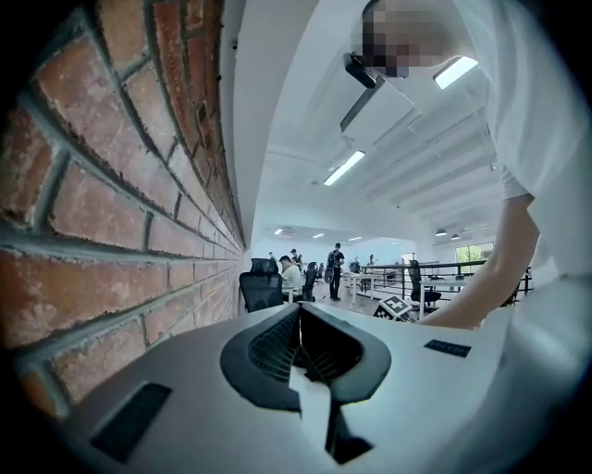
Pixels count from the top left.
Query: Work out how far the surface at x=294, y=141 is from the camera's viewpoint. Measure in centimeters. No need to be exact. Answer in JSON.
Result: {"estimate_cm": 207}
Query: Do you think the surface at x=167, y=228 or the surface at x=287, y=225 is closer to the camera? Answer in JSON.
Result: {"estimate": "surface at x=167, y=228"}
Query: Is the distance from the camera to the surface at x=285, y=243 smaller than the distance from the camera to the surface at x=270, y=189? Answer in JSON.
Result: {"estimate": false}
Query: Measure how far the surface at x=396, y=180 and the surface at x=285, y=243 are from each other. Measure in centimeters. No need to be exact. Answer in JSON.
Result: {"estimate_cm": 378}
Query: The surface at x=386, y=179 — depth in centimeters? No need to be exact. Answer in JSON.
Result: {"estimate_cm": 311}
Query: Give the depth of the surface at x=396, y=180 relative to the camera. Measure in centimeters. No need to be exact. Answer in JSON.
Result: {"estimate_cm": 311}
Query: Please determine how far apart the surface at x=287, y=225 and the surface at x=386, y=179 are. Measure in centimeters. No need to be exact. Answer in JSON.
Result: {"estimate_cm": 282}
